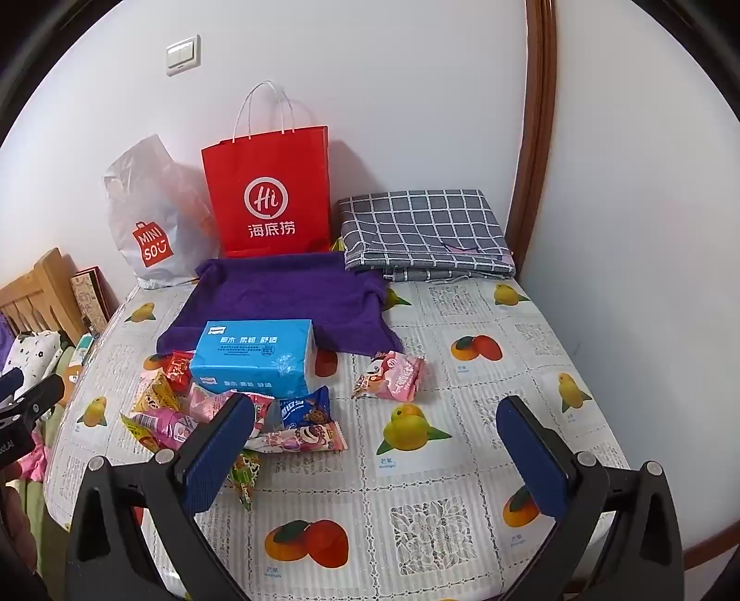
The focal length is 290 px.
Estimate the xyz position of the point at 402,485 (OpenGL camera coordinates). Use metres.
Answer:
(0.027, -0.178, -0.256)

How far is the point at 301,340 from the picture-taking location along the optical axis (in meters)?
0.33

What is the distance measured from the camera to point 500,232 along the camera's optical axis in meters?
0.59

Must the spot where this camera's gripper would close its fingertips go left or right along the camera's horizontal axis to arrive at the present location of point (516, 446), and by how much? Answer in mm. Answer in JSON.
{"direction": "right", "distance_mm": 48}

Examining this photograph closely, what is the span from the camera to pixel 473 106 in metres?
0.48

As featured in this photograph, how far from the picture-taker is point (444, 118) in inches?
19.88

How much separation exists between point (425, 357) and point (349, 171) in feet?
1.42

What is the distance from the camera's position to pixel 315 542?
0.673 ft

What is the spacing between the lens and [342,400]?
1.115 ft

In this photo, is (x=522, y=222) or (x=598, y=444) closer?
(x=598, y=444)

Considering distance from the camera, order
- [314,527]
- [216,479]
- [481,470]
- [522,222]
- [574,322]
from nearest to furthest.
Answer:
[216,479] < [314,527] < [481,470] < [574,322] < [522,222]

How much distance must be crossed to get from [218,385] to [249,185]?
13.67 inches

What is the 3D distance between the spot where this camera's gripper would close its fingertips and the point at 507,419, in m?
0.06

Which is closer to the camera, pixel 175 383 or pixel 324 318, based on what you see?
pixel 175 383

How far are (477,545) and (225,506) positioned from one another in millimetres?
263

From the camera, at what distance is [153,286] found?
1.659 ft

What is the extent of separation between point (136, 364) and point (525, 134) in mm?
940

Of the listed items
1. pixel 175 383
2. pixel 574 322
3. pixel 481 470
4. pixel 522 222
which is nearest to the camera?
pixel 481 470

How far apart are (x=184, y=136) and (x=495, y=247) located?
73.7 cm

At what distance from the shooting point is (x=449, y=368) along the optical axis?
37.9cm

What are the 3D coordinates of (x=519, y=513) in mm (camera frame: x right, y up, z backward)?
(153, -214, -220)

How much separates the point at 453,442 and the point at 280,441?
0.19 meters

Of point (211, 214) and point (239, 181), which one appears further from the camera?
point (211, 214)

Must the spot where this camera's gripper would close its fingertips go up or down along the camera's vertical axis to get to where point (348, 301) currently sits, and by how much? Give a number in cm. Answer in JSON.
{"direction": "up", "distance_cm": 5.8}

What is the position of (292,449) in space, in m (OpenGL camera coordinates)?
(-0.089, -0.143, -0.267)

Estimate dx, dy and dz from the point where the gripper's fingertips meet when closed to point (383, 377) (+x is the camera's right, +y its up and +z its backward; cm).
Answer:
(0.7, -3.5, -18.8)

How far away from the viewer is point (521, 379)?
35.9cm
